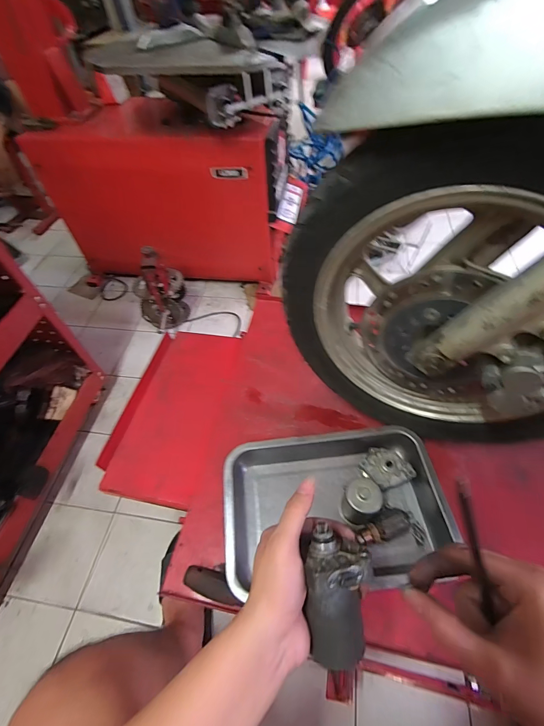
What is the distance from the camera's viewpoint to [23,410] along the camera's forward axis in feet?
2.854

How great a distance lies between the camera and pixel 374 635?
0.413 meters

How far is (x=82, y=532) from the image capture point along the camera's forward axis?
0.823 m

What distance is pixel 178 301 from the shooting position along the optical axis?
1228mm

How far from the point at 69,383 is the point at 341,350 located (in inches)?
30.62

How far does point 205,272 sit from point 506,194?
1.142 metres

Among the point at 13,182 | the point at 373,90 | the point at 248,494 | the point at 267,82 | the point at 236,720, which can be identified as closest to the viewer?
the point at 236,720

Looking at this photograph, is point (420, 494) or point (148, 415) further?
point (148, 415)

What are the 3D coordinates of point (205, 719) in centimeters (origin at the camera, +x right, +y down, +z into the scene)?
(-4.5, 24.3, 22.7)

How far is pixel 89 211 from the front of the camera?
122.9 centimetres

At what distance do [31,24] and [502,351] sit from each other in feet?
4.390

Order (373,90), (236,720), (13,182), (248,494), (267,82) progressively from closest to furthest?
(236,720) → (373,90) → (248,494) → (267,82) → (13,182)

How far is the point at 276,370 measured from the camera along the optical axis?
681mm

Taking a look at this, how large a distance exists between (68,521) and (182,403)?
0.506 m

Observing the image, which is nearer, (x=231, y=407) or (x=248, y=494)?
(x=248, y=494)

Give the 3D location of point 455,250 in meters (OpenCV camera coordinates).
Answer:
(0.215, -0.132, 0.391)

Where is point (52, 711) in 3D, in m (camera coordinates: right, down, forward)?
(-0.171, 0.271, 0.260)

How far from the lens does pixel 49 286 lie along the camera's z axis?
1408mm

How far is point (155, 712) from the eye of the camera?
231 mm

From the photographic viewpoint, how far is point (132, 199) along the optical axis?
122.6 centimetres

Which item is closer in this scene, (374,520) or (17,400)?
(374,520)

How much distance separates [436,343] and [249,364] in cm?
40.7

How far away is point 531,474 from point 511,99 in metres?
0.537
